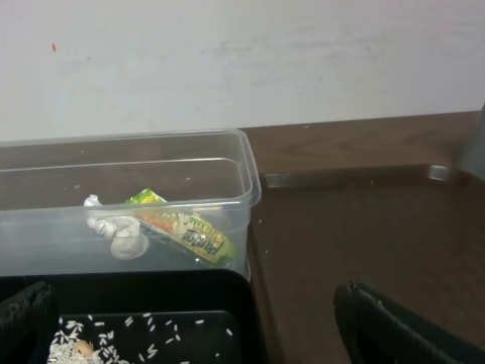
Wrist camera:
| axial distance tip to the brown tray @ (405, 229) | 22.4 centimeters. |
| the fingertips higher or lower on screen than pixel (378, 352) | Higher. |
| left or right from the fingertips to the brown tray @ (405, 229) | Right. |
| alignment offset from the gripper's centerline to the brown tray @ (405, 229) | Right 22.6 centimeters, down 12.7 centimeters. |
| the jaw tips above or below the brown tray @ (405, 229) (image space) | Below. |
